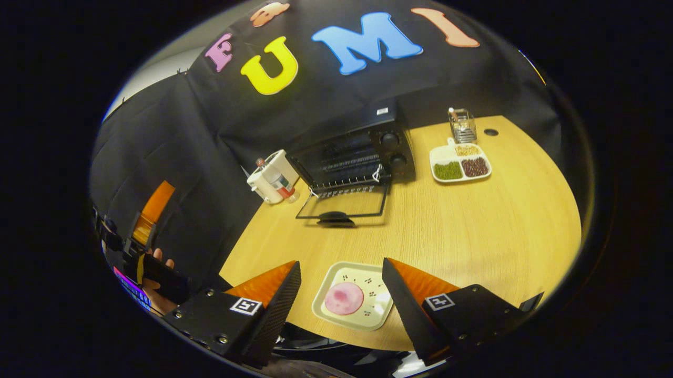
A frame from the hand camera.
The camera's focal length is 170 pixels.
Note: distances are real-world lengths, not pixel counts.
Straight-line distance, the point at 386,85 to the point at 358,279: 66.7 centimeters.
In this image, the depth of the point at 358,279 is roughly 27.4 centimeters.
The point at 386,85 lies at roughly 47.3 centimeters from the camera.
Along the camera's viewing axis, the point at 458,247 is 22.4 centimeters out.
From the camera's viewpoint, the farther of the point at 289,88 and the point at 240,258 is the point at 289,88.
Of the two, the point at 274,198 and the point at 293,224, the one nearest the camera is the point at 293,224.
